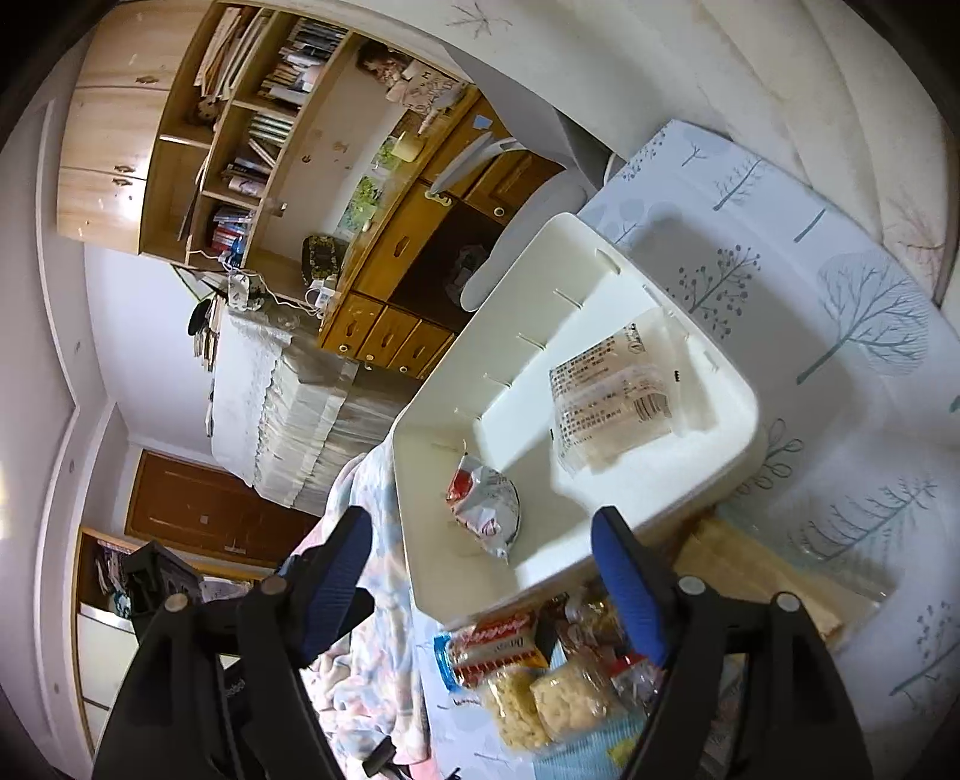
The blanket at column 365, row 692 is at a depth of 76.5 cm.
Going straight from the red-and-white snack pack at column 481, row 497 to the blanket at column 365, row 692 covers 89.5 cm.
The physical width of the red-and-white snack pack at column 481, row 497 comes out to 7.4 cm.
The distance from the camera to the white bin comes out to 33.2 cm.
